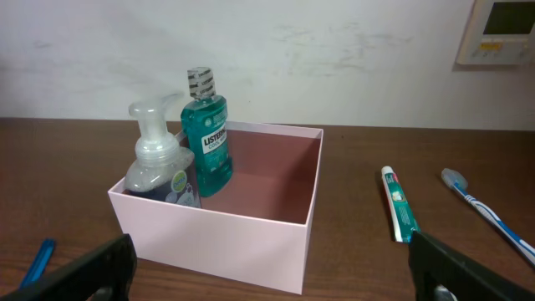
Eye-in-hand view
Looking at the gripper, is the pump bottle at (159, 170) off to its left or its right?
left

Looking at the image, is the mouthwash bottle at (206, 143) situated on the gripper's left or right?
left

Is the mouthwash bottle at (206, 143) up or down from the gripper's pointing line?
down

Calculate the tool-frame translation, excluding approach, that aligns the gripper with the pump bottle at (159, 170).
10.4 cm left, 5.8 cm down

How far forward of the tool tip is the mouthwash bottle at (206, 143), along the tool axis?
25.3 cm

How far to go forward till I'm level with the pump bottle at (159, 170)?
15.9 cm

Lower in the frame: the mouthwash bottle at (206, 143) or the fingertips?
the fingertips

